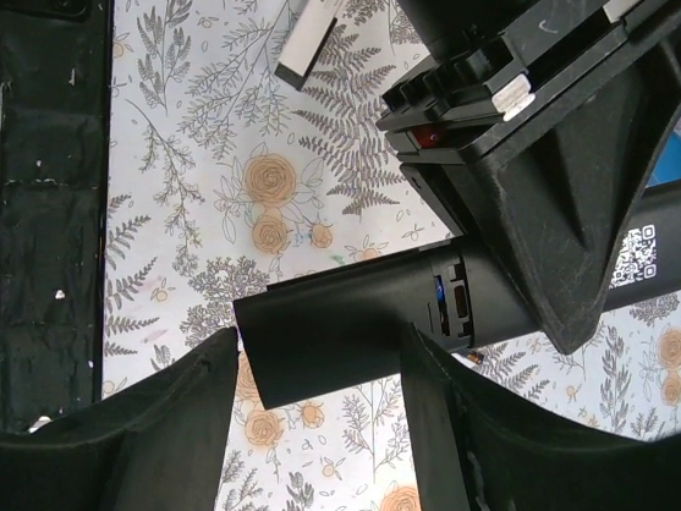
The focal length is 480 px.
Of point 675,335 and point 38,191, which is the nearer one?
point 38,191

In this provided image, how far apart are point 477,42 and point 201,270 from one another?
27.2 cm

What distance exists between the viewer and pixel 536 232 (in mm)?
142

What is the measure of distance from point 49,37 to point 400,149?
0.956 ft

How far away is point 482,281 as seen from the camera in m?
0.152

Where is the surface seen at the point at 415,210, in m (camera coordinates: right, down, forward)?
(0.061, -0.036, 0.398)

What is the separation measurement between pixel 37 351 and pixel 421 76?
0.311 meters

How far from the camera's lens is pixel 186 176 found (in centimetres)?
34.5

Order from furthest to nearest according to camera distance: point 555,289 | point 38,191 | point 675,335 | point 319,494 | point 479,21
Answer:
point 675,335 > point 319,494 > point 38,191 > point 555,289 > point 479,21

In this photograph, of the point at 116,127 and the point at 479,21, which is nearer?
the point at 479,21

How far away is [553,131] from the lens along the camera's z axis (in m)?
0.131

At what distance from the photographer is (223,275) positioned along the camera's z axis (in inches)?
13.82

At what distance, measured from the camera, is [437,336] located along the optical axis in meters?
0.154

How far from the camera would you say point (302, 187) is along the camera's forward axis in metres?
0.370

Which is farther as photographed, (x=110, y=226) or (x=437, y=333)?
(x=110, y=226)

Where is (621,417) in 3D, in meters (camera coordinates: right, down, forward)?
(0.269, 0.155, 0.459)

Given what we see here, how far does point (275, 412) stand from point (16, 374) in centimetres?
18.1

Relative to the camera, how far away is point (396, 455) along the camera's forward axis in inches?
15.34

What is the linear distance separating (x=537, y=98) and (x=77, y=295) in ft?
1.035

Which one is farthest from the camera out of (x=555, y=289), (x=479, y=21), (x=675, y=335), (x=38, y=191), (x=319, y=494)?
(x=675, y=335)

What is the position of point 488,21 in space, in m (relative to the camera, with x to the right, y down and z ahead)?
(0.037, -0.058, 0.123)

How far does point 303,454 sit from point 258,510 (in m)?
0.054

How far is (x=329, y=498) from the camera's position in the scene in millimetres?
372
